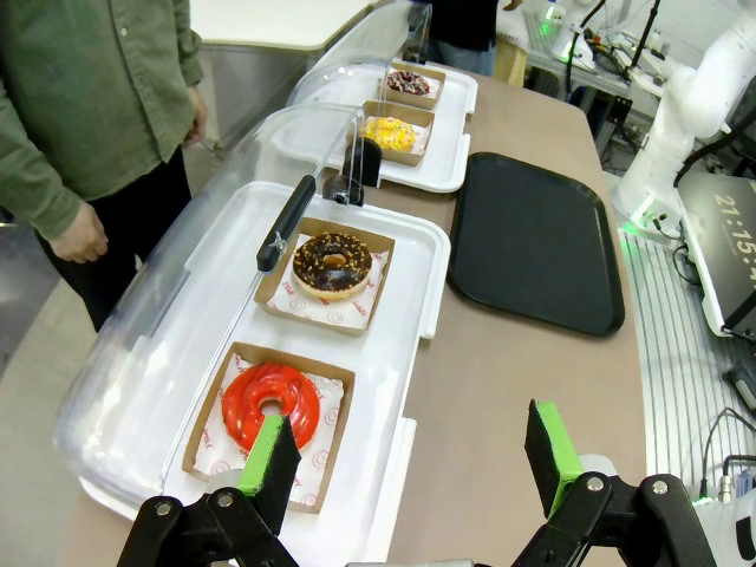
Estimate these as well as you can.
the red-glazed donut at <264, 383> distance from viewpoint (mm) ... 387
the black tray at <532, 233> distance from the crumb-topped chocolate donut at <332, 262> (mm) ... 320
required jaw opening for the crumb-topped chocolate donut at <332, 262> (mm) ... 91
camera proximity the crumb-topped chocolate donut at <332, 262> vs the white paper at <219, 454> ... white paper
